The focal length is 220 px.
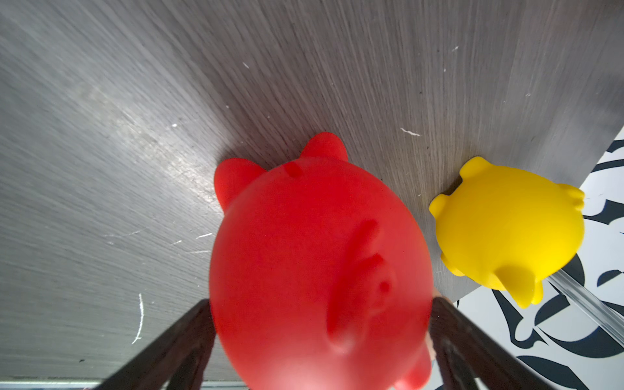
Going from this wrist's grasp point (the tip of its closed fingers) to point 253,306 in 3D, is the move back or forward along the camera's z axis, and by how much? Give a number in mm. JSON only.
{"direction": "back", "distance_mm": 24}

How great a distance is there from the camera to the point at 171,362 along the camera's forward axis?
0.069 meters

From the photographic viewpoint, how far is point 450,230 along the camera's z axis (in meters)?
0.219

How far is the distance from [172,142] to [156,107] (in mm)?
17

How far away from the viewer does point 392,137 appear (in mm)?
165

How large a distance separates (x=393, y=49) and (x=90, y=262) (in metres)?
0.221

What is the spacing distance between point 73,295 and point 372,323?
199mm

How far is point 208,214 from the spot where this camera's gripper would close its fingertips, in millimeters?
96

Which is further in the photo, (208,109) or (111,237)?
(111,237)

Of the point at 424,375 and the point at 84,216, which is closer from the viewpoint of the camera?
the point at 424,375

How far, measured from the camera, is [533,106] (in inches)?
8.11

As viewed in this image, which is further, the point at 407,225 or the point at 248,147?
the point at 248,147

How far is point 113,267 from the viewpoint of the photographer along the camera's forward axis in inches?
5.73

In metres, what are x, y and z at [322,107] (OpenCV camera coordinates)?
(0.003, -0.045, 0.131)

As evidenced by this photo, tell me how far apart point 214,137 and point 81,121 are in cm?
5.3

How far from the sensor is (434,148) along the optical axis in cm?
19.1

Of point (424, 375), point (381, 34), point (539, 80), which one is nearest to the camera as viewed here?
point (424, 375)

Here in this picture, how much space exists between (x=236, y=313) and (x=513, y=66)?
0.776ft

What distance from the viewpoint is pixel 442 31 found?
0.130 m

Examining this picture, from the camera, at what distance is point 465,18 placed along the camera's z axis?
13.0 centimetres

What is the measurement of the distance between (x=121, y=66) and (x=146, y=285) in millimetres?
147

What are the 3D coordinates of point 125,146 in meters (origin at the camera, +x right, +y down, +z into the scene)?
(-0.094, -0.019, 0.106)

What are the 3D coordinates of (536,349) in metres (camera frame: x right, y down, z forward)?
(0.573, 0.399, 0.570)

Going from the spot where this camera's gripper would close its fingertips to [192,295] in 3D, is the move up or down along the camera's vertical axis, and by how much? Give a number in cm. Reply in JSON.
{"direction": "down", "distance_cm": 3.8}

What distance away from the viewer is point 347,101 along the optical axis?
5.31 inches

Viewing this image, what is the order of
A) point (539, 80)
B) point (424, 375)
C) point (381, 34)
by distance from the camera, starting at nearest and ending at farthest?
point (424, 375)
point (381, 34)
point (539, 80)

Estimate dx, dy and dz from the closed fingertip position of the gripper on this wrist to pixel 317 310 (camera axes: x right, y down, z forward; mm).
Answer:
(0, -14, -26)
